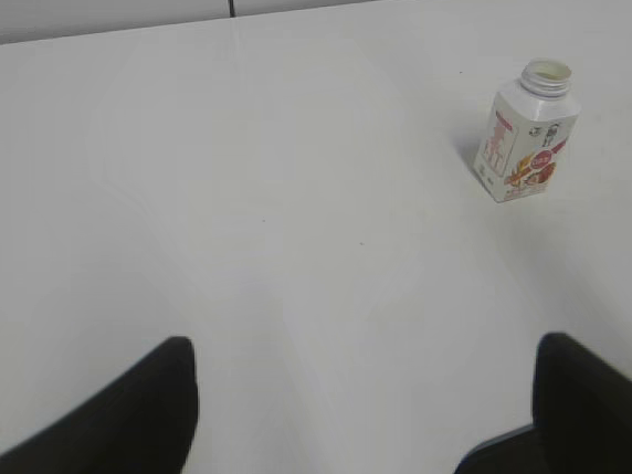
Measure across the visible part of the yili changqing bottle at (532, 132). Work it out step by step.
Actual size ≈ 5.6 cm
Edge pixels: (489, 115), (565, 146)
Size in the image = √((565 - 489)² + (146 - 115)²) = 82 px
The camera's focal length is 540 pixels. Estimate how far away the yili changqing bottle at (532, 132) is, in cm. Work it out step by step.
Depth = focal length × actual size / size in the image = 540 × 5.6 / 82 = 36.9 cm
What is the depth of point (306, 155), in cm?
44.0
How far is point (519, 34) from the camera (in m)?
0.589
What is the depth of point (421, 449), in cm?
28.1
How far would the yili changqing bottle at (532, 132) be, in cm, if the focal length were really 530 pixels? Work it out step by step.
Depth = focal length × actual size / size in the image = 530 × 5.6 / 82 = 36.2 cm
